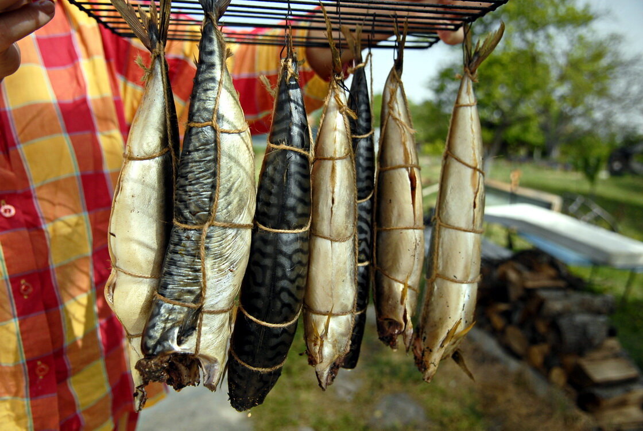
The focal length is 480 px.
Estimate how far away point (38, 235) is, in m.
0.465
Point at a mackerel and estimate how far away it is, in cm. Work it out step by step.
Location: (274, 251)
Edge pixels: (253, 406), (289, 43)
Size in the image = sqrt((289 - 253)**2 + (406 - 43)**2) = 365 px
Real size ~ 27.5 cm
Depth = focal length * real size / size in the image = 480 * 27.5 / 365 = 36.2 cm
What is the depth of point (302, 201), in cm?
35.7
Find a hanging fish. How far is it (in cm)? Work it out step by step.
Location: (332, 235)
Edge pixels: (324, 9), (324, 387)
Size in the image = 387 - 9 = 378 px
Real size ~ 30.2 cm
Depth = focal length * real size / size in the image = 480 * 30.2 / 378 = 38.3 cm
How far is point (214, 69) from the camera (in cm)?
32.8
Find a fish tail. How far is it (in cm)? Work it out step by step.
Location: (480, 48)
Edge pixels: (465, 71), (502, 22)
Size in the image = sqrt((502 - 465)**2 + (71 - 22)**2) = 61 px
Real size ~ 5.1 cm
Depth = focal length * real size / size in the image = 480 * 5.1 / 61 = 40.1 cm
